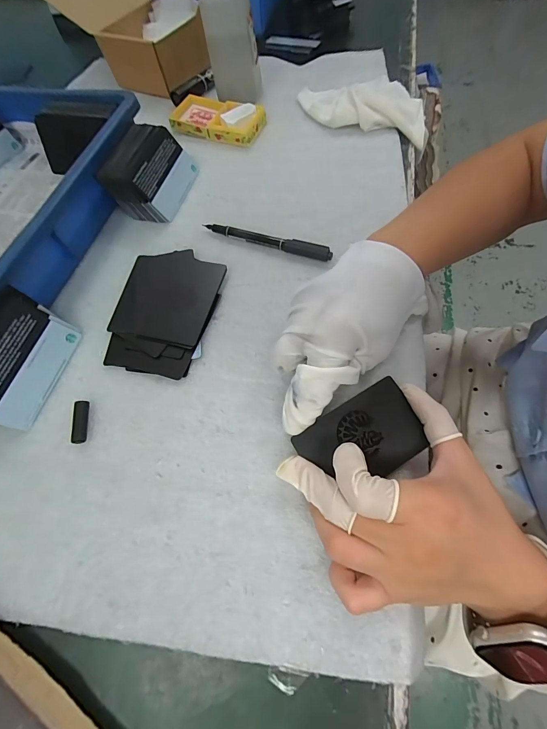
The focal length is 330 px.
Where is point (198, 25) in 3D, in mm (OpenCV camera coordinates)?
(-90, -406, 366)

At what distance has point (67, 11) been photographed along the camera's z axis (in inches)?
17.34

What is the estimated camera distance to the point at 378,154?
0.35 metres

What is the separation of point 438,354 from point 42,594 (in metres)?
0.41

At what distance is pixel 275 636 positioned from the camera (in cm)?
19.6

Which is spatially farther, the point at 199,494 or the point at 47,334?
the point at 47,334

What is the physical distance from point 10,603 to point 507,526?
0.985ft

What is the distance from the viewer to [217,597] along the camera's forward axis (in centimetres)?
20.6

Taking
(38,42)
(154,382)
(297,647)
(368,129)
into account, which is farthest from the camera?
(38,42)

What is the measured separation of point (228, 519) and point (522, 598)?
0.555 ft

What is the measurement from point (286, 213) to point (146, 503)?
0.938 feet

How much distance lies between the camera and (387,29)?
1.745ft

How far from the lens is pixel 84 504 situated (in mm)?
237

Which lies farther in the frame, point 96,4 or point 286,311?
point 96,4

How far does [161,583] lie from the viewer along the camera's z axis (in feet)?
0.70

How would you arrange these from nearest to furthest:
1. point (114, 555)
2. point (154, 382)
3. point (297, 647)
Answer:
point (297, 647) → point (114, 555) → point (154, 382)

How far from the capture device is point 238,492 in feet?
0.75

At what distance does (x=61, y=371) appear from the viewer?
0.920 feet

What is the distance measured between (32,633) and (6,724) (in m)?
0.04

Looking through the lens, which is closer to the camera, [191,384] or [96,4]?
[191,384]

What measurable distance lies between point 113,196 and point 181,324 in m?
0.17

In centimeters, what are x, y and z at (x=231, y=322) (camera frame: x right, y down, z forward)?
(-3.6, -3.8, 28.2)

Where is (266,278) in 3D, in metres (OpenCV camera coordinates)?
(-0.006, -0.081, 0.298)
